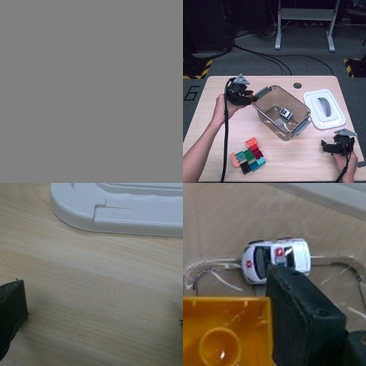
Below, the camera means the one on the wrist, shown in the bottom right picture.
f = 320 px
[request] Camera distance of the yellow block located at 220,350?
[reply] 3.6 in
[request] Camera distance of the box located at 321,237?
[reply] 14.1 in
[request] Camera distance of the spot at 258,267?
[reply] 12.0 in
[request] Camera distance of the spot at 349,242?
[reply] 14.5 in
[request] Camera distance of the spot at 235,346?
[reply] 3.6 in
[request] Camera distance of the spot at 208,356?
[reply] 3.5 in
